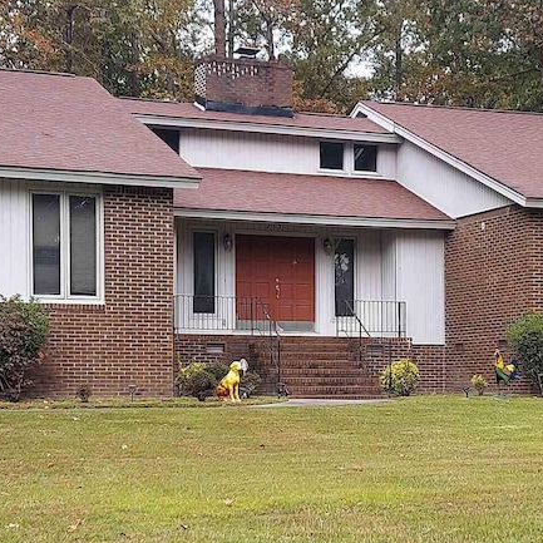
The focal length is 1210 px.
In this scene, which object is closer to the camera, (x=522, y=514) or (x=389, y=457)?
(x=522, y=514)

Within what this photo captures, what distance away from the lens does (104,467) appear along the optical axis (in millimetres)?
11179

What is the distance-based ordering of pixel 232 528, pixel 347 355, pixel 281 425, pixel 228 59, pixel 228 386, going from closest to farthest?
pixel 232 528
pixel 281 425
pixel 228 386
pixel 347 355
pixel 228 59

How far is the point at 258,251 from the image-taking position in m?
23.6

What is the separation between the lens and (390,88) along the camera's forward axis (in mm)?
38946

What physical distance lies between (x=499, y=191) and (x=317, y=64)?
731 inches

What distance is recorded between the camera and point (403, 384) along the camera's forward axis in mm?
19842

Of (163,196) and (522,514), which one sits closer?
(522,514)

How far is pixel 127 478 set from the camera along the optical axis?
10469 mm

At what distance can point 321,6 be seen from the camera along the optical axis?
40.1 m

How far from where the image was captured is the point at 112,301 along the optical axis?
19.1m

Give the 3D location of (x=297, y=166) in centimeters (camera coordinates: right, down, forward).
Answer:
(57, -223, 2606)

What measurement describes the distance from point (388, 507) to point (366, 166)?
18289 millimetres

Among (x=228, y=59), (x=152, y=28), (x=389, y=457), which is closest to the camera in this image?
(x=389, y=457)

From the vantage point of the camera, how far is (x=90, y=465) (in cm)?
1124

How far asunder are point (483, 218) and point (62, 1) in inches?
736

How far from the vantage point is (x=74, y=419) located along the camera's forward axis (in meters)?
14.8

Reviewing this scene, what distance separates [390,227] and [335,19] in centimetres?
1810

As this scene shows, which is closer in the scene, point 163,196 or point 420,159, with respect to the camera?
point 163,196

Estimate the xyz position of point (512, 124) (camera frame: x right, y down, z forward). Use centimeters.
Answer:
(532, -323, 2685)

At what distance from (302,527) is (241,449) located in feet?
14.7

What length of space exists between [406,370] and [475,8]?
18.2 m

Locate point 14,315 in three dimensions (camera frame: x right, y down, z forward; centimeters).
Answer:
(-376, 65, 1797)
